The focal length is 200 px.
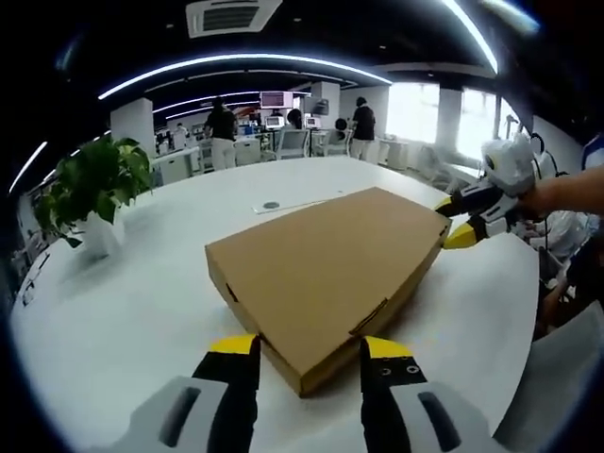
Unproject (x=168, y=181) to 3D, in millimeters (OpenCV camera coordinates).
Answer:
(-2108, -937, 2260)

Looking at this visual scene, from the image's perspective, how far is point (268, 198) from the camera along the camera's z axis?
52.3 centimetres

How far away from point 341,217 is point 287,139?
256.6 cm

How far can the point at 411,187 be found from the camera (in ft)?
2.23

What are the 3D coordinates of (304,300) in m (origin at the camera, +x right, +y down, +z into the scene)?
(-0.005, 0.036, 0.125)

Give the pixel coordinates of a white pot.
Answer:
[100,236]

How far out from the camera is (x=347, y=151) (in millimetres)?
2940

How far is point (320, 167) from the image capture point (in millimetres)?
841

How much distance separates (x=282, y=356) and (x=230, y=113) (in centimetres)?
286.1

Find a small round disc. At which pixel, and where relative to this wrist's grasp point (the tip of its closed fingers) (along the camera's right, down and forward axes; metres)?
(272, 204), offset (-0.098, -0.154, 0.367)

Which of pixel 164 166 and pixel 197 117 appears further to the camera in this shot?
pixel 197 117

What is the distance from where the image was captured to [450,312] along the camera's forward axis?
217 mm

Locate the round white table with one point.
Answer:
[123,311]

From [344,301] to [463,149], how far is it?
4.48 metres

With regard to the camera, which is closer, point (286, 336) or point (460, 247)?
point (286, 336)

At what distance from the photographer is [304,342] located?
10.0 centimetres

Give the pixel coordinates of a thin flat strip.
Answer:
[297,204]

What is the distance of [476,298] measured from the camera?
0.23m

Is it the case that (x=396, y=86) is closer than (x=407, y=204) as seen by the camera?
No

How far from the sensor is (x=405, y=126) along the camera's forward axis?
3.75 meters

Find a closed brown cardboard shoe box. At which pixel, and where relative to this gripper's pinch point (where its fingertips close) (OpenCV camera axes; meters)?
(326, 269), offset (0.013, -0.032, 0.026)

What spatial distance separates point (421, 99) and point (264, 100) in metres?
3.47
